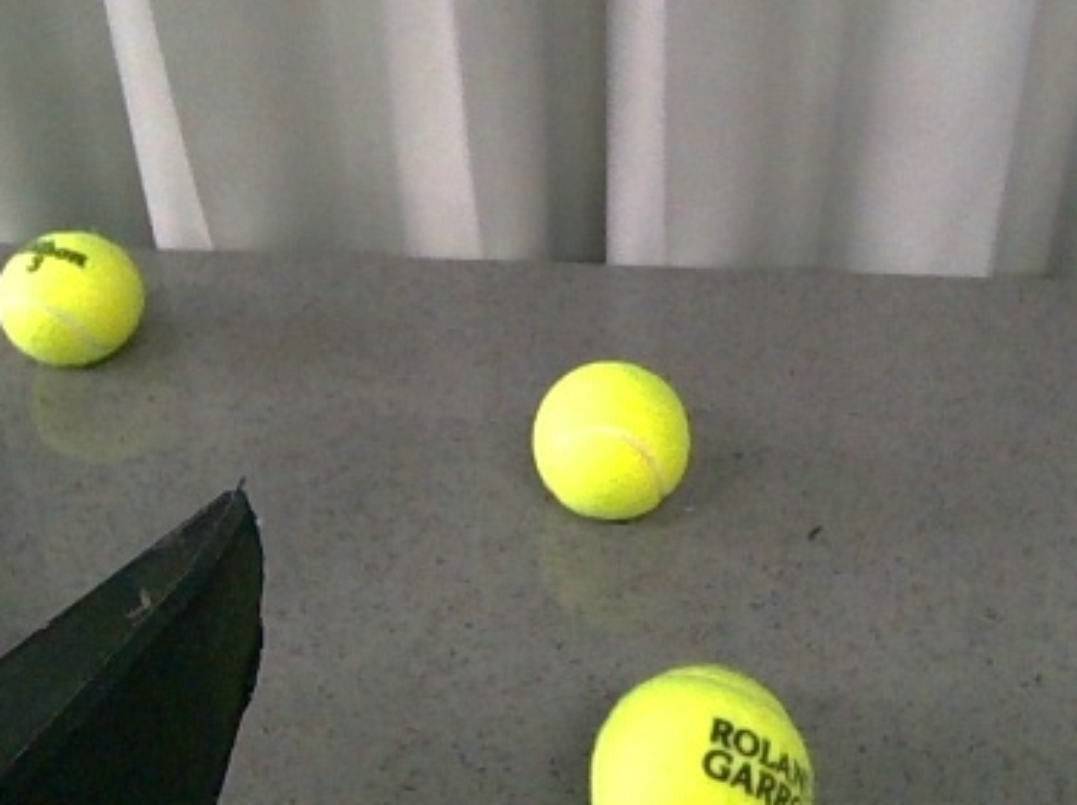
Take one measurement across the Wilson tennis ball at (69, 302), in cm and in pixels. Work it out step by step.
Physical size: about 6.9 cm
Endpoints: (69, 232), (69, 364)
Size in the image = 364 - 232 = 132 px
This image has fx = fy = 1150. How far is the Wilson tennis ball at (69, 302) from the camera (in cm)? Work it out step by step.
Distance = focal length * physical size / size in the image = 1150 * 6.9 / 132 = 60.1 cm
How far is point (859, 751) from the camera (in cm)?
40.7
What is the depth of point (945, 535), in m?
0.506
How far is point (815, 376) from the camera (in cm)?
61.4
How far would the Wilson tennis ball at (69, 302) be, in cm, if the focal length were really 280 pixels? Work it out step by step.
Distance = focal length * physical size / size in the image = 280 * 6.9 / 132 = 14.6 cm
